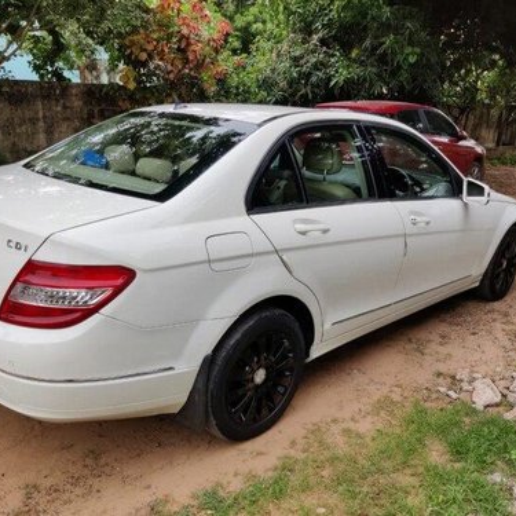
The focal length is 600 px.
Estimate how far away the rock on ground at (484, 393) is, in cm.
347.3
